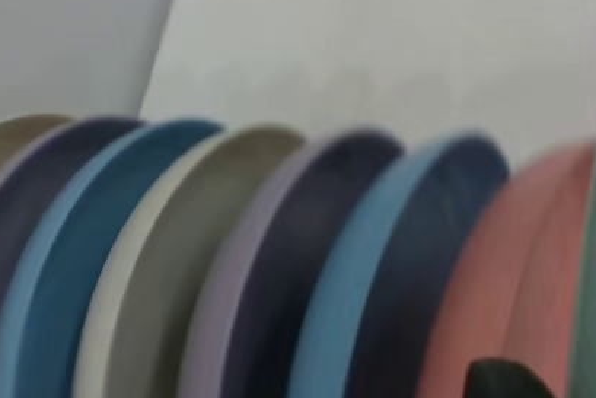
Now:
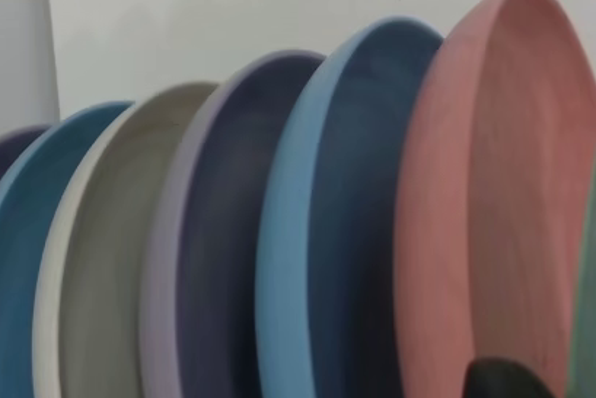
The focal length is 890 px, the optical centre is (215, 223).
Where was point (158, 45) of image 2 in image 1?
[241, 102]
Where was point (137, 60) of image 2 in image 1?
[218, 108]
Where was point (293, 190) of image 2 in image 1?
[366, 243]
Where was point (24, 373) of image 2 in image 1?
[65, 320]
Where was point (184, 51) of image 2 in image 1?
[263, 115]
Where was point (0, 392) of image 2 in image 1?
[41, 328]
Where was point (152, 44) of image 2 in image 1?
[236, 99]
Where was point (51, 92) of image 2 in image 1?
[130, 108]
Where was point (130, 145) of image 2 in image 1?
[221, 164]
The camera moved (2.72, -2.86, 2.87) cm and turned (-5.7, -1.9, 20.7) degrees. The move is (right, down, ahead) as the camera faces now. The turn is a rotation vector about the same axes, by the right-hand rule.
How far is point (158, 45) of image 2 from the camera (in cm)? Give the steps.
Same point in image 1: (241, 102)
Lens distortion: small
Without the rotation = (241, 102) rotated by (5.7, 1.9, -20.7) degrees = (209, 5)
Shift in x = 209 - 158 = 51 px
Pixels from centre = 209 - 215 = -6 px
Depth = (focal length * move right - pixels from centre * move ahead) / shift = (890 * 2.72 - (-6) * 2.87) / 51 = (2420.8 - (-17.22)) / 51 = 2438.02 / 51 = 47.8 cm
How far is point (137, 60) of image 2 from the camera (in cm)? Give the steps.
Same point in image 1: (218, 108)
Lens distortion: small
Without the rotation = (218, 108) rotated by (5.7, 1.9, -20.7) degrees = (190, 20)
Shift in x = 190 - 137 = 53 px
Pixels from centre = 190 - 215 = -25 px
Depth = (focal length * move right - pixels from centre * move ahead) / shift = (890 * 2.72 - (-25) * 2.87) / 53 = (2420.8 - (-71.75)) / 53 = 2492.55 / 53 = 47.0 cm
